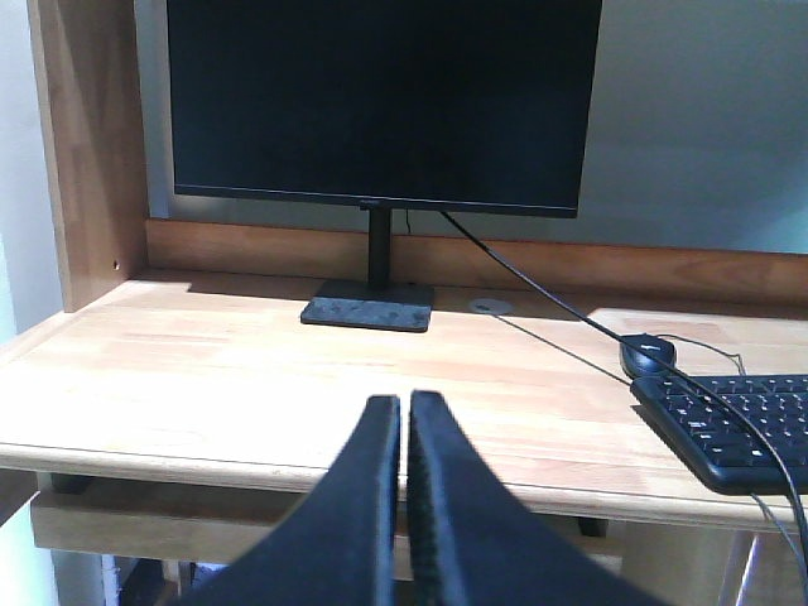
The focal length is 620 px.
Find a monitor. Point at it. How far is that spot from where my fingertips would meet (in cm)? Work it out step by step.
Where the fingertips would meet: pixel (405, 439), depth ≈ 12.0 cm
Monitor: pixel (380, 102), depth ≈ 80.0 cm
Ahead = object depth − fingertip depth = 80.0 − 12.0 = 68.0 cm
Right of the fingertips ≈ -3.1 cm
Down from the fingertips ≈ -26.2 cm
Distance = √(ahead² + right² + down²) = √(68.0² + (-3.1)² + (-26.2)²) = 72.9 cm
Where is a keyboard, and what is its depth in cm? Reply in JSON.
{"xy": [741, 433], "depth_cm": 55.7}
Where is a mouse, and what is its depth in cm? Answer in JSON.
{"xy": [647, 355], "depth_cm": 68.0}
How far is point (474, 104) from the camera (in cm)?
79.3
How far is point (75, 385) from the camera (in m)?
0.637
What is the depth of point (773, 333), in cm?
87.4
